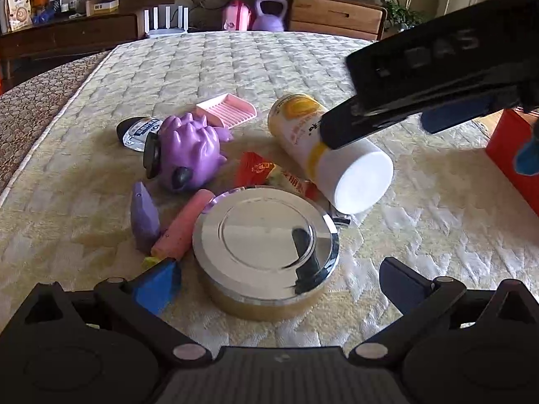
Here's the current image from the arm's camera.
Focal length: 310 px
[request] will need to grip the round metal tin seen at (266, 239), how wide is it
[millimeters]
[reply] 72 millimeters
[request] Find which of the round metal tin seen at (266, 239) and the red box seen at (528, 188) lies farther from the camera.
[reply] the red box
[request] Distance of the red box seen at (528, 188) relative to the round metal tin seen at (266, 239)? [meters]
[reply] 0.278 meters
